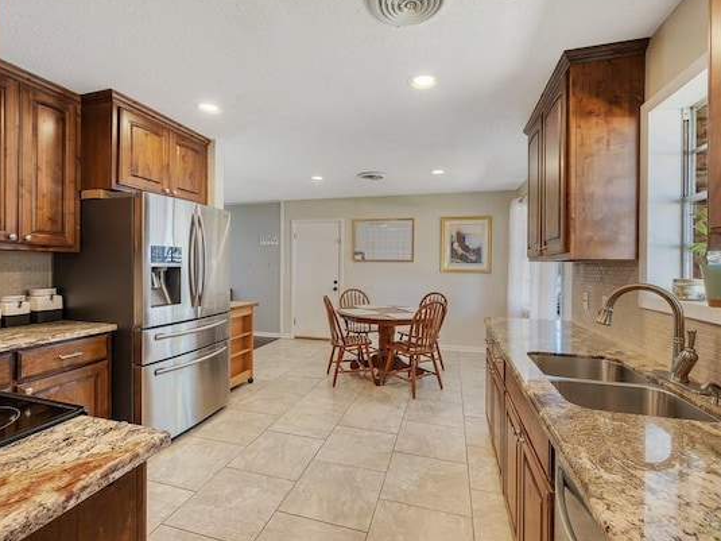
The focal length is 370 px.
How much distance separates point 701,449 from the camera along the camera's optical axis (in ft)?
2.81

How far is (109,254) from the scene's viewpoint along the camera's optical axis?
2348 mm

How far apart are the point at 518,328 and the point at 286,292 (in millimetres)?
4282

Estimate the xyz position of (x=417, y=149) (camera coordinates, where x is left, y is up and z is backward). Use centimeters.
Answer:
(-51, 111, -340)

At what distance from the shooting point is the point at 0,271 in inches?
88.9

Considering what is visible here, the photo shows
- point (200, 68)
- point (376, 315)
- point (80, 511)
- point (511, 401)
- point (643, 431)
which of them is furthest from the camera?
point (376, 315)

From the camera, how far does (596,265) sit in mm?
2405

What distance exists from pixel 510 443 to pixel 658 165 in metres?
1.46

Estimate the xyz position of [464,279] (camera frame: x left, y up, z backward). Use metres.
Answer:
(-1.50, -0.14, -5.41)

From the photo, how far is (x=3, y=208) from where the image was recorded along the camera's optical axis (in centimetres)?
204

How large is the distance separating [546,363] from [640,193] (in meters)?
0.93

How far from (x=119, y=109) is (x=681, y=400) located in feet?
10.6

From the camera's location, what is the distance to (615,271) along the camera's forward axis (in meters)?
2.14

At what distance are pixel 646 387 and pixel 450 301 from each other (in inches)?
161

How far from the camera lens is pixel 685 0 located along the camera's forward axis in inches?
58.4

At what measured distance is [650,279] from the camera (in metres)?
1.76

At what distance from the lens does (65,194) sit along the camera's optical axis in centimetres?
236

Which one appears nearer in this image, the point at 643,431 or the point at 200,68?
the point at 643,431

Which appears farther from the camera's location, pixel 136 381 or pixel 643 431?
pixel 136 381

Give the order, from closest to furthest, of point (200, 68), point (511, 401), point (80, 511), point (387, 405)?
1. point (80, 511)
2. point (511, 401)
3. point (200, 68)
4. point (387, 405)

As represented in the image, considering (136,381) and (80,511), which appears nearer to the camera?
(80,511)

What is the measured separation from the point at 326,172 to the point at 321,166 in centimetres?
23

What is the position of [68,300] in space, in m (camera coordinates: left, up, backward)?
(1.95, -0.20, -2.45)
